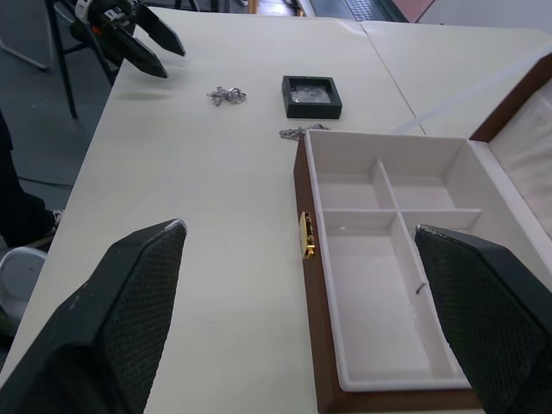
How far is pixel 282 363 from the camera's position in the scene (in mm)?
235

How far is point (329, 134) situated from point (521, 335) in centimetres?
27.2

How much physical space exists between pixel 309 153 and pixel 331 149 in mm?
45

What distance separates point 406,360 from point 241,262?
144 mm

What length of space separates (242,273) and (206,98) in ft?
0.835

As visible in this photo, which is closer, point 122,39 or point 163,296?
point 163,296

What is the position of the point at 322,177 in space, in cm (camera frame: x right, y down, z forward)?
(4.8, -2.9, 34.3)

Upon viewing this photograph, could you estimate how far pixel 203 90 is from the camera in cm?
44.3

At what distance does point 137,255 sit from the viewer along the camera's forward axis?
7.1 centimetres

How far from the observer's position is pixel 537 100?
28.7 cm

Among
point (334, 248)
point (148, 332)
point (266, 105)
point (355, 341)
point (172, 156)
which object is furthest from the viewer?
point (266, 105)

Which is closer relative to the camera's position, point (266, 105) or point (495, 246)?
point (495, 246)

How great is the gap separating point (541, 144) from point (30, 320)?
0.420 m

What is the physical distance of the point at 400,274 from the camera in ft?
0.921

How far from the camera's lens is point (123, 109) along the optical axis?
1.312ft

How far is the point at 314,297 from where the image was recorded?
0.238 m

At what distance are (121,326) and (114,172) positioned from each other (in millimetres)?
311

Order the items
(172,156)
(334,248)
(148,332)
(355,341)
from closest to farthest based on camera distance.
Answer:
(148,332) → (355,341) → (334,248) → (172,156)

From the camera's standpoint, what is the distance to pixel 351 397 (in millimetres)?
183

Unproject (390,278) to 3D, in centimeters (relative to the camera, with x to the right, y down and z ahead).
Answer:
(9.6, 6.0, 27.9)

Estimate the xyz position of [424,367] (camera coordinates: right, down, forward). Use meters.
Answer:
(0.105, 0.114, 0.235)

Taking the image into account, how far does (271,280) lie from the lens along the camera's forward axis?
0.275 m

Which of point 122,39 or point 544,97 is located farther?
point 122,39
